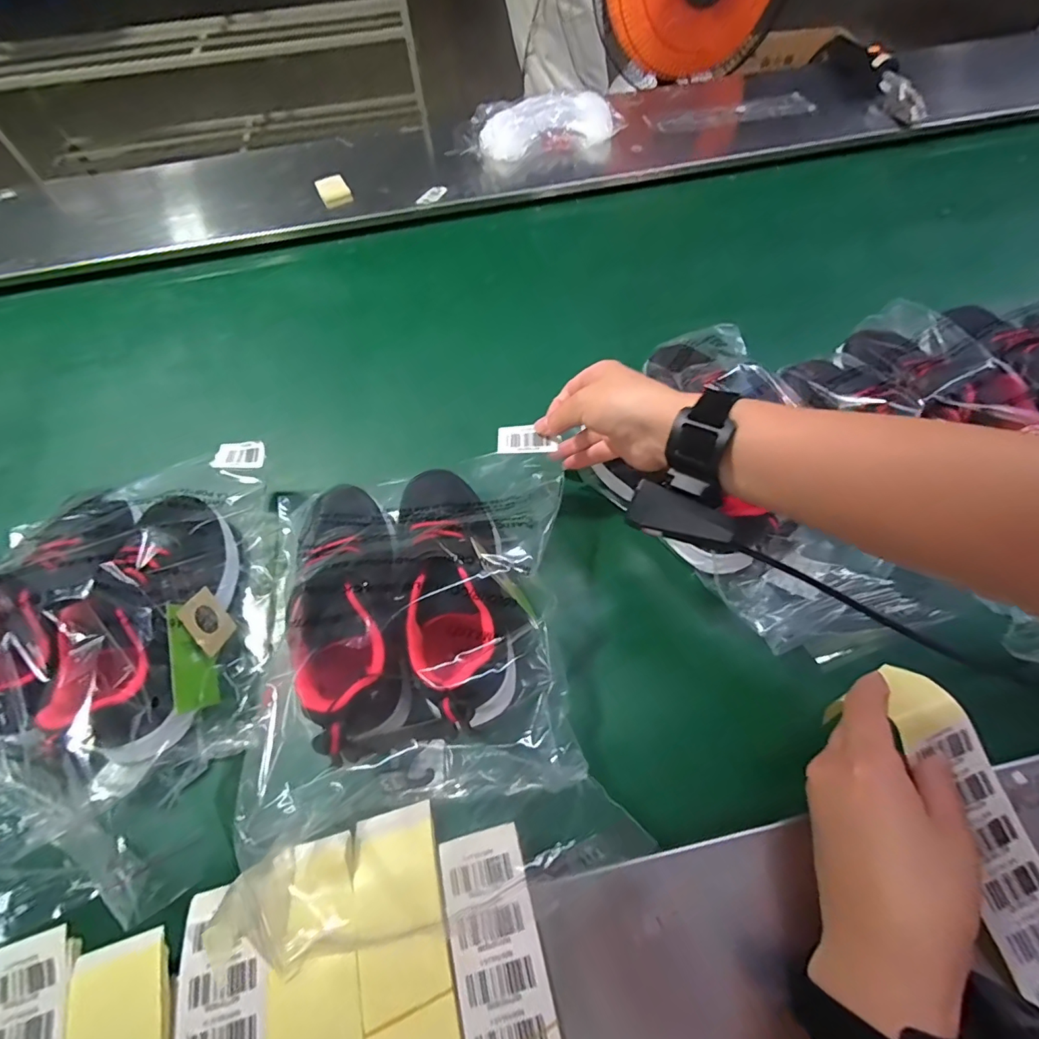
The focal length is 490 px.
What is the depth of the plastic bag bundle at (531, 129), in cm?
77.7
